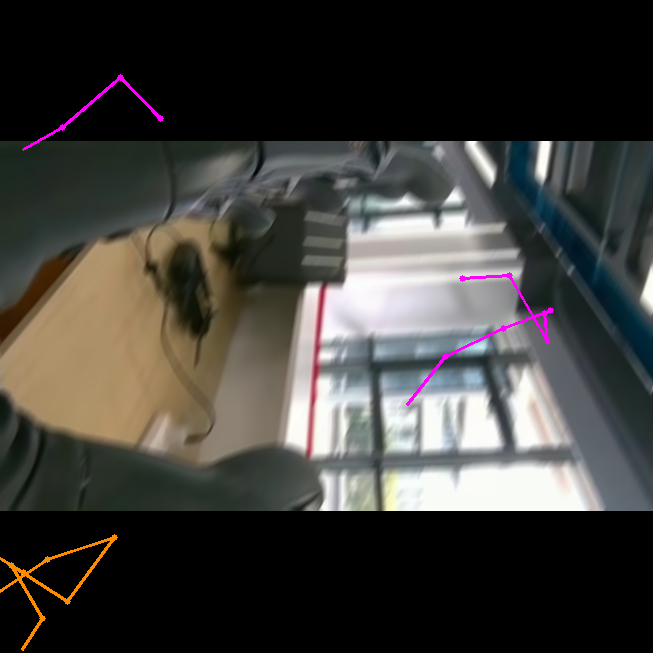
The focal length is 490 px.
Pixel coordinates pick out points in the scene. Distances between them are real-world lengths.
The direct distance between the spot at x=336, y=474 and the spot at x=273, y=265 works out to 2.93 m.
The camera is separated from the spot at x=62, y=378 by 0.59 m.
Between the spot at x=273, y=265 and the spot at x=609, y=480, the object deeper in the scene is the spot at x=609, y=480.
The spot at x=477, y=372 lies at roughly 4.36 m from the camera.
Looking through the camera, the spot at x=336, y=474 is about 3.90 m away.
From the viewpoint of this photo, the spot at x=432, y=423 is 4.07 m away.
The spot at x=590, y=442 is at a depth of 3.23 m.
